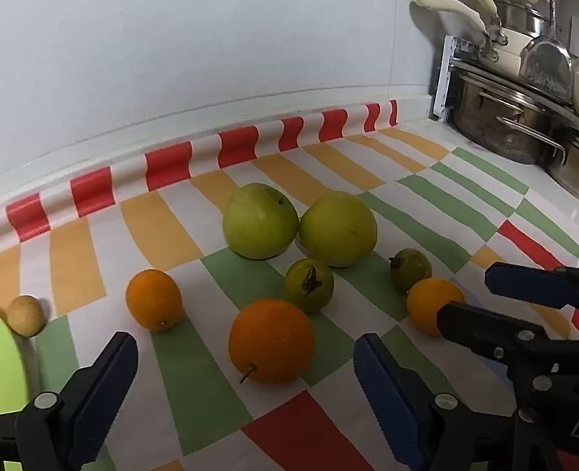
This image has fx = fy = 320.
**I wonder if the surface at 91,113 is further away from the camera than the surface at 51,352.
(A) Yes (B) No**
A

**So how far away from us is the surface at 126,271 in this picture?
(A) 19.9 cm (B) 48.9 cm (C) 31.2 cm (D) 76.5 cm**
A

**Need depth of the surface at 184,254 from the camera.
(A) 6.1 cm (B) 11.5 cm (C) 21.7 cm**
C

